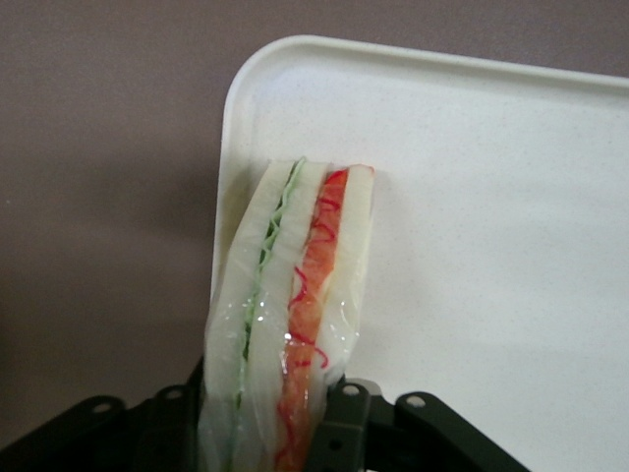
What's the depth to point (352, 191)? About 0.16 meters.
which one closer to camera, point (38, 57) or the sandwich? The sandwich.
